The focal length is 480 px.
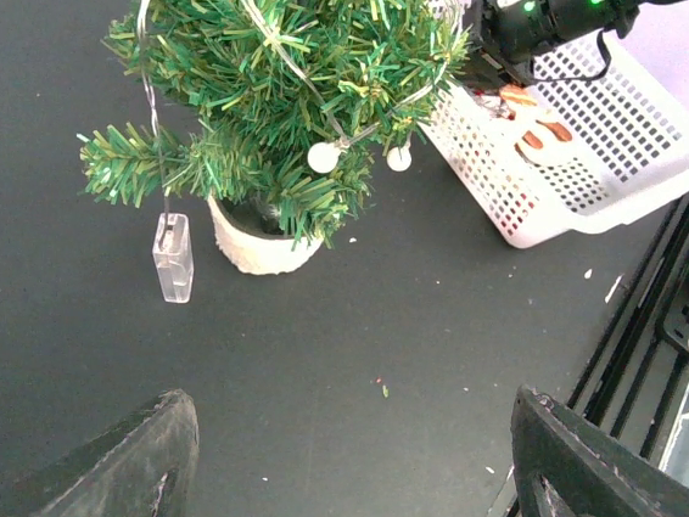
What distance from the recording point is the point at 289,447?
338 mm

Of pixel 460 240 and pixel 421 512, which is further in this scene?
pixel 460 240

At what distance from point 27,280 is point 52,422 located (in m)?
0.108

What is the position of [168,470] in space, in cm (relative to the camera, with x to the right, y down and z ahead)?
(-3.0, 3.6, 8.2)

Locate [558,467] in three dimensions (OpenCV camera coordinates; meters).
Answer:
(0.034, 0.033, 0.074)

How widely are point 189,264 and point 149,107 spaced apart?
0.196 meters

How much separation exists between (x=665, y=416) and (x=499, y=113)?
1.151 ft

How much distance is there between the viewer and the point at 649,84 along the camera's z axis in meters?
0.508

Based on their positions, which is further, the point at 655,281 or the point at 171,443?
the point at 655,281

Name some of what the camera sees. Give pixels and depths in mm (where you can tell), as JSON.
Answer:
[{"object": "clear box", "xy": [173, 259]}, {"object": "tree", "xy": [283, 90], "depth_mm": 207}]

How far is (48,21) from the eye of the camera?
0.482 m

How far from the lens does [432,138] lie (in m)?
0.516

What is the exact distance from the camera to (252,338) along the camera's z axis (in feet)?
1.216

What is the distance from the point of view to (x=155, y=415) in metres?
0.082

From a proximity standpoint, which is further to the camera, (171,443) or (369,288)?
(369,288)

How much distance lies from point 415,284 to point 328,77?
0.267 meters

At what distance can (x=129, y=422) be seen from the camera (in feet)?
0.260

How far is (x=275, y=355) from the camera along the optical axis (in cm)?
36.8
